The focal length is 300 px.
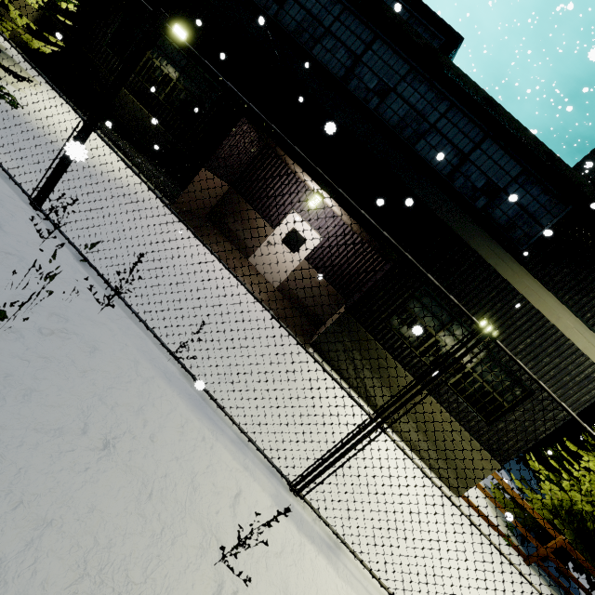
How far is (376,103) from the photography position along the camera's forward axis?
26.2 feet

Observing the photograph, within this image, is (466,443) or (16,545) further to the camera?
(466,443)

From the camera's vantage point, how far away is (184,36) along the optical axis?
852 centimetres

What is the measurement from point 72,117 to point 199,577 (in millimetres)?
11221

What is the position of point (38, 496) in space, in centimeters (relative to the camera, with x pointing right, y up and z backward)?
(-175, -134, -201)

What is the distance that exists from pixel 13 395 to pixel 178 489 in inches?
61.4

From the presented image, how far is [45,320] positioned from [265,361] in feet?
12.1

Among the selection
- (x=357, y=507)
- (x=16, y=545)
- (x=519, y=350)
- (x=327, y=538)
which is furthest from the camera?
(x=519, y=350)

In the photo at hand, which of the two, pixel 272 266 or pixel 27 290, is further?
pixel 272 266

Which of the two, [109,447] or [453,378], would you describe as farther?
[453,378]

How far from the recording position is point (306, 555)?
127 inches

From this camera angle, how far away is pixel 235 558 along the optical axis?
2.39 m

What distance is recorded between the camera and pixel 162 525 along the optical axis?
2.42 metres

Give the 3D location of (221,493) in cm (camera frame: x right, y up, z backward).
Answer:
(-77, -200, -304)

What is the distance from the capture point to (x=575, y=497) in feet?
31.7

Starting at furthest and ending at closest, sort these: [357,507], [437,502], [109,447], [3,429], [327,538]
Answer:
[437,502] → [357,507] → [327,538] → [109,447] → [3,429]

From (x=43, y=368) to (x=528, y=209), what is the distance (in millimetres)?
9936

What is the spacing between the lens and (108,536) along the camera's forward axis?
211cm

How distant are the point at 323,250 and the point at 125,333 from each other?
771 centimetres

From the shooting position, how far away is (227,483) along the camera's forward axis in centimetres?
317

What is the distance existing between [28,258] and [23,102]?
609 cm

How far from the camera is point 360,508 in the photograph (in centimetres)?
462

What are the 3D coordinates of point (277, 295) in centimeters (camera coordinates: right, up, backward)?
(-70, 8, -1044)
